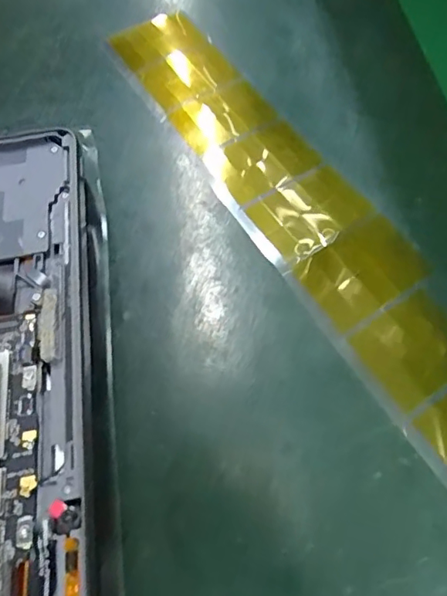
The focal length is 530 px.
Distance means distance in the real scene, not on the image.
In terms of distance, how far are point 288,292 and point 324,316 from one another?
0.052 feet

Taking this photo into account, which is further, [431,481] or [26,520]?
[431,481]

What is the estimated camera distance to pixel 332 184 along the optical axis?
0.686ft

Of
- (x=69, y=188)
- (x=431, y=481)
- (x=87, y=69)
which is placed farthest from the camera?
(x=87, y=69)

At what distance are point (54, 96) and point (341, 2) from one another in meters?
0.161

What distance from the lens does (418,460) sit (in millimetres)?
159

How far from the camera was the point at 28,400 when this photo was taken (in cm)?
15.0

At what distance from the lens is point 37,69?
0.847ft

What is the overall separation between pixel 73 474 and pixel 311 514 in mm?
67

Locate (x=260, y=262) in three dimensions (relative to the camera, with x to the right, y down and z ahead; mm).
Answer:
(14, -13, 193)

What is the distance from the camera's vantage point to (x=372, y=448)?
16.1 centimetres

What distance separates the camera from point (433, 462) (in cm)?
15.9

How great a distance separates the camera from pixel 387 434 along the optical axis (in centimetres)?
16.3

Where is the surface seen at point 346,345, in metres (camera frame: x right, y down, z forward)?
(0.041, 0.015, 0.174)

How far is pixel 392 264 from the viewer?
0.188 meters

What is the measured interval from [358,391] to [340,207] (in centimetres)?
7.2

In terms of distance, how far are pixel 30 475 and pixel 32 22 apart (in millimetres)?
241

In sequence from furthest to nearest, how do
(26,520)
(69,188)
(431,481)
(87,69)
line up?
(87,69)
(69,188)
(431,481)
(26,520)

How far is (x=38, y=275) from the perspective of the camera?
16.8cm

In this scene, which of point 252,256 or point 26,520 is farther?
point 252,256

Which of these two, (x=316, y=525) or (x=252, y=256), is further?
(x=252, y=256)

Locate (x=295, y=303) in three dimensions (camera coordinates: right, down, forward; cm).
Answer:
(2.5, 0.1, 18.4)

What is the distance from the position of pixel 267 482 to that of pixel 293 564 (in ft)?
0.072
